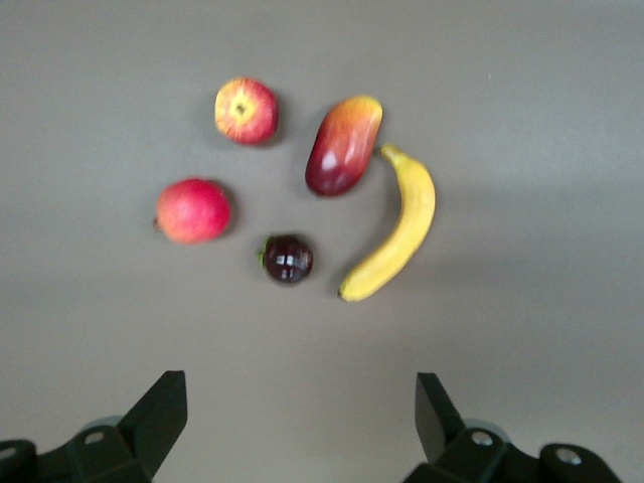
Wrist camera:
<question>Where should a robot be, left or right of the plain pink-red fruit at pixel 194,211, to pull it away from the side edge of the picture it's nearest?</question>
<answer>right</answer>
<question>Hauling the yellow banana over to the dark plum, which side of the yellow banana is the leading side, right or left?</question>
<answer>left</answer>
<question>Turn this photo upside down. Is the gripper then to the right or left of the yellow banana?</question>
<answer>right</answer>
<question>Which way would you flick the red-and-yellow mango-like fruit at pixel 345,143, right or left from the camera's view, to shrink its gap to the apple?</question>
<answer>left</answer>
<question>If a sheet slid horizontally across the camera's lens and covered the apple before the red-and-yellow mango-like fruit at pixel 345,143, which side did it come in from, left or right?</question>
<answer>left</answer>
<question>Tearing strips off a print of this image starting at its bottom, which of the apple or the plain pink-red fruit at pixel 194,211 is torn away first?</question>
<answer>the plain pink-red fruit</answer>
